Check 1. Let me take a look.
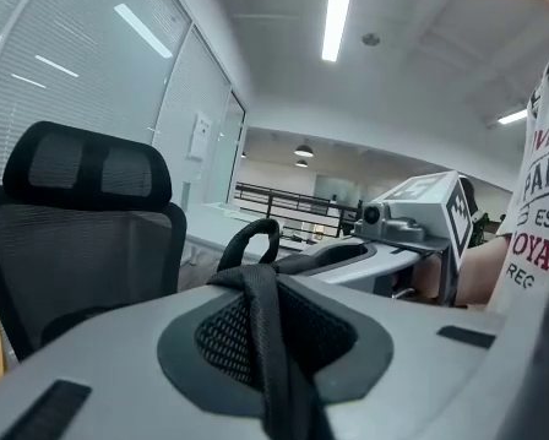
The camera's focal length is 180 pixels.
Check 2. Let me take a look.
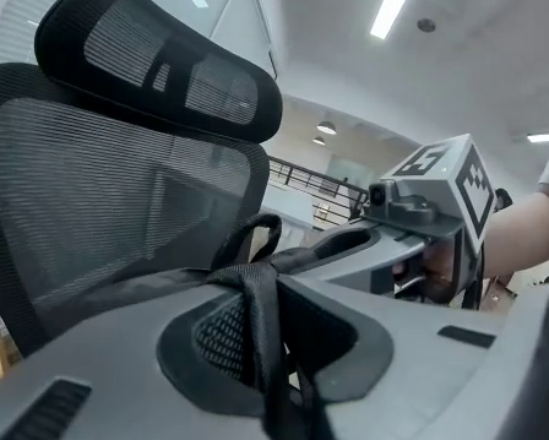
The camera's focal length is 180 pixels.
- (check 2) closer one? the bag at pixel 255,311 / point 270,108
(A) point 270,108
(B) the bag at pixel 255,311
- (B) the bag at pixel 255,311
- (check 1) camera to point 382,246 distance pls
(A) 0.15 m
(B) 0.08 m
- (A) 0.15 m
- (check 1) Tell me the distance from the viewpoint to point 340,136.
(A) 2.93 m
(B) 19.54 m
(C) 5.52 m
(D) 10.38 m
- (A) 2.93 m
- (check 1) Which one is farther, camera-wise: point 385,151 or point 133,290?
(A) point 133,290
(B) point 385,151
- (B) point 385,151
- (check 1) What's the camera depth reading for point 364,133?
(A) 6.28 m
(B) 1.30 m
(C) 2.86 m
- (C) 2.86 m
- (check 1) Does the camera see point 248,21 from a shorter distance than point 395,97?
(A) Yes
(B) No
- (A) Yes
